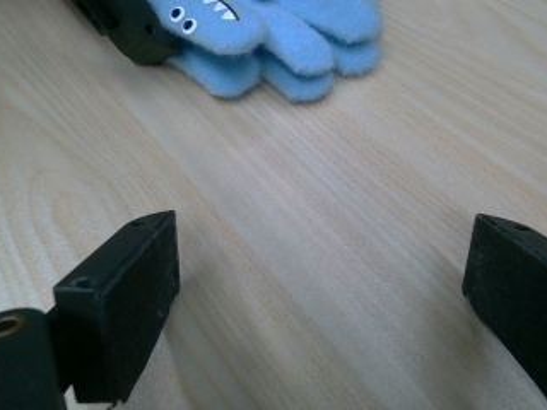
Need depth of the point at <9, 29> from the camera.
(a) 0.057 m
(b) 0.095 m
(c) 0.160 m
(c)
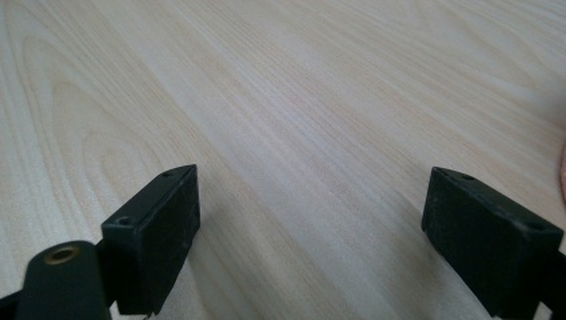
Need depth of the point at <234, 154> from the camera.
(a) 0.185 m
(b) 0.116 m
(b)
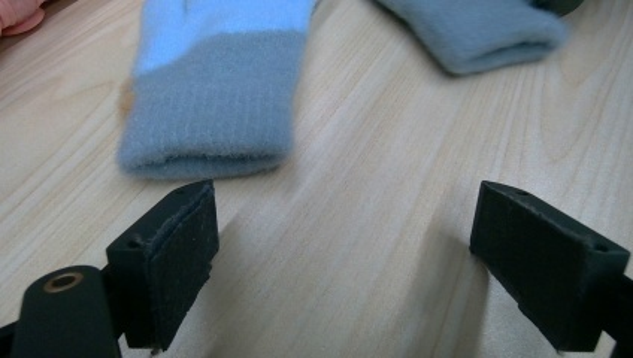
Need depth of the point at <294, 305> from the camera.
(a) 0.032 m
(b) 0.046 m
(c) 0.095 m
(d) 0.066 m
(c)
